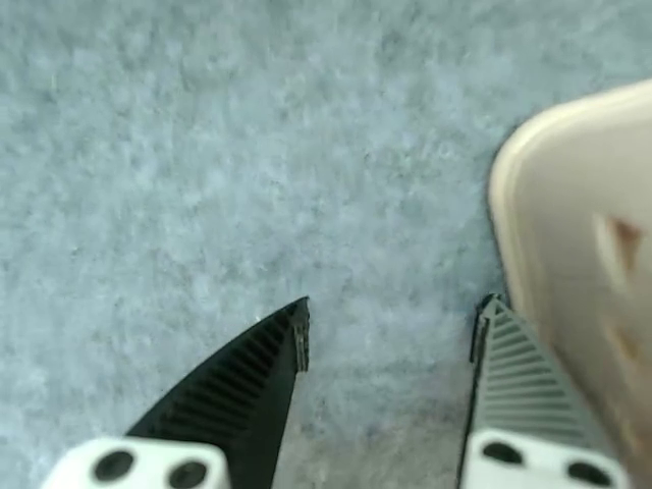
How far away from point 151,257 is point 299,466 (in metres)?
0.075

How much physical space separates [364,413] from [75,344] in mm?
82

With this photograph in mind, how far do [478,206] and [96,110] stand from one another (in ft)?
0.302

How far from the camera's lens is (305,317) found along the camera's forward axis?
0.116 meters

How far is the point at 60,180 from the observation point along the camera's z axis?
4.41 inches

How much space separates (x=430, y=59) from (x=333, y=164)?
0.102ft

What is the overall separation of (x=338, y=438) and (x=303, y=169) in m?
0.079

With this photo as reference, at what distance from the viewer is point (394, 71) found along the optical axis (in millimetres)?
101

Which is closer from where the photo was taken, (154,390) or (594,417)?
(594,417)

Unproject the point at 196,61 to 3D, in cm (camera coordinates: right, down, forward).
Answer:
(-2.8, -4.0, 10.2)

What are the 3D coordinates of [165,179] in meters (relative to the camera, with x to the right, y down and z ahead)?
(-0.038, -0.015, 0.111)

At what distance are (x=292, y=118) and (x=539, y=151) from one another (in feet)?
0.183

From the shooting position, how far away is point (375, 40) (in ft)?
0.326

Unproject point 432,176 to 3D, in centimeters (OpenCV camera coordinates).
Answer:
(2.6, -1.5, 10.8)

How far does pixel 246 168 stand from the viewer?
0.109m

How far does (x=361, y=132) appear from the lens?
106 millimetres

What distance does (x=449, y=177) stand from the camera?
0.108 metres

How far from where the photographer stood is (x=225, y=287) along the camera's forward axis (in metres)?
0.119

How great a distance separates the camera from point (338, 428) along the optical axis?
133mm
